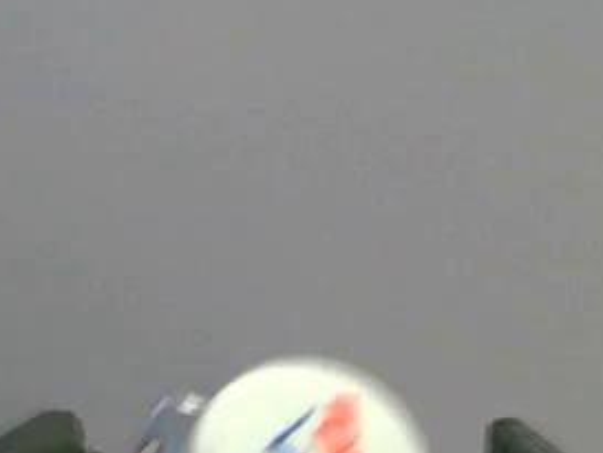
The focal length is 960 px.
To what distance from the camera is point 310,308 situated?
34.1 cm

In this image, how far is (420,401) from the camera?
1.113ft

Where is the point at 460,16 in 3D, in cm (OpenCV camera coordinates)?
(5.1, -6.6, 31.3)

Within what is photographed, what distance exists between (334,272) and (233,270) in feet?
0.121

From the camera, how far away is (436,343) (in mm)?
335

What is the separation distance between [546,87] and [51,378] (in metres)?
0.211

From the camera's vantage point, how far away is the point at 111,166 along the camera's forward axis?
0.346m

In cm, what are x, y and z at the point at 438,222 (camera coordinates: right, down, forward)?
(4.7, -0.1, 32.7)

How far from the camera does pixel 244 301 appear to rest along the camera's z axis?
0.346 m

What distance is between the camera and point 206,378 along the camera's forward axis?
0.354 meters

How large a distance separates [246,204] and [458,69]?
0.086 m

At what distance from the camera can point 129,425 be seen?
0.364 meters

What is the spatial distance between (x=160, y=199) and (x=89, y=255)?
0.116ft

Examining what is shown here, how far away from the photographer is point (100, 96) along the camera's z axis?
34.2 centimetres

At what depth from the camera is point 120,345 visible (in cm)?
35.8

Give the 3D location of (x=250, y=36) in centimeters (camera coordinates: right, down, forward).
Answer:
(-1.7, -6.3, 32.8)
